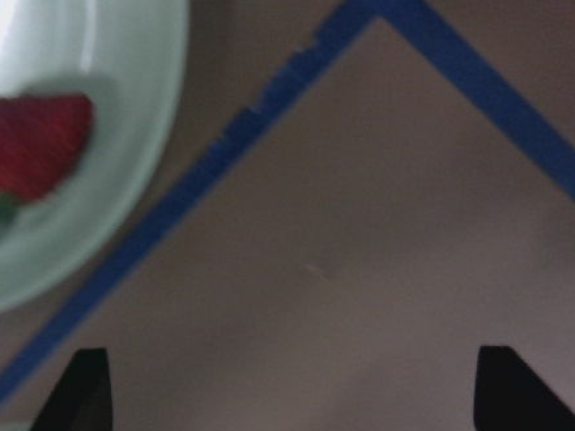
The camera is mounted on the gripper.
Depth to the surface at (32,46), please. 16.2 centimeters
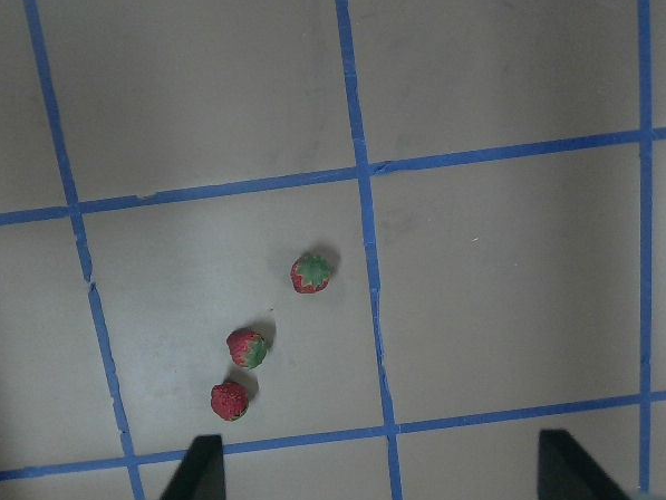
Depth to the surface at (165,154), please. 43.0 centimeters
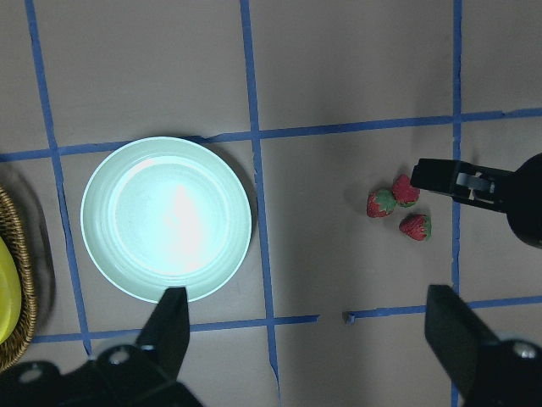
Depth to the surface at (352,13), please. 44.3 centimeters
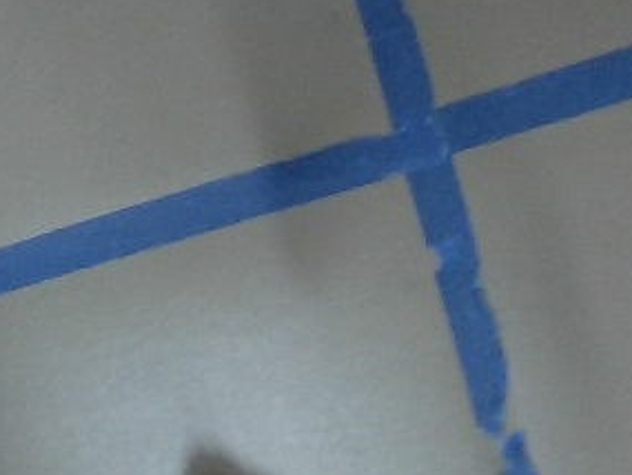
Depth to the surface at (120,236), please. 21.9 centimeters
